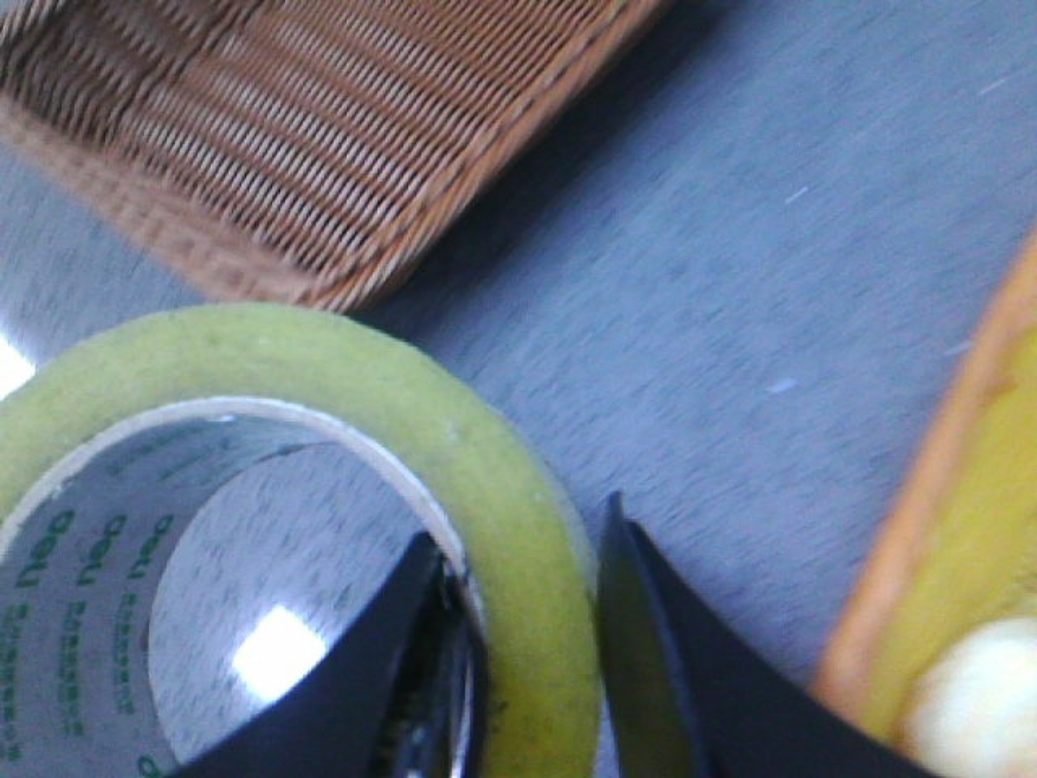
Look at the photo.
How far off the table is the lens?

28.9 centimetres.

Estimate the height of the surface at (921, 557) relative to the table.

5.3 centimetres.

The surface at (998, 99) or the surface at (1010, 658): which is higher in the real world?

The surface at (1010, 658).

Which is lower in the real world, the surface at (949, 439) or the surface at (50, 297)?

The surface at (50, 297).

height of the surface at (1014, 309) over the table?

5.8 centimetres.

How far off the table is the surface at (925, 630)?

4.8 centimetres.

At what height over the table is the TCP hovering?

17.1 centimetres.

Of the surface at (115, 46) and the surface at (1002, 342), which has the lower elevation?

The surface at (115, 46).

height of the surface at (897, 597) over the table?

5.6 centimetres.

